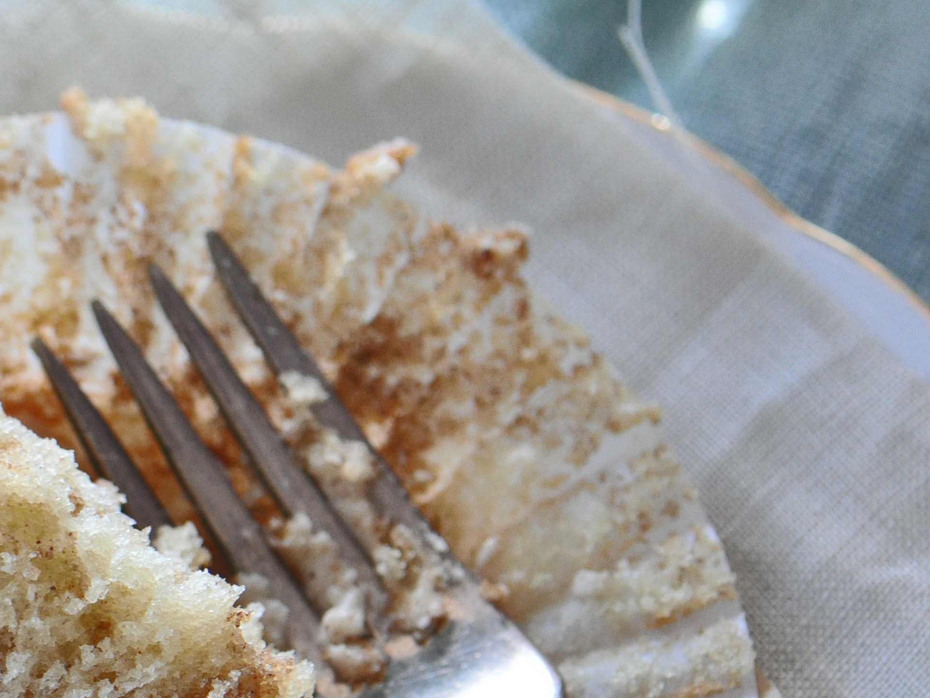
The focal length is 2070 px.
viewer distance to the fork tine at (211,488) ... 19.8 centimetres.
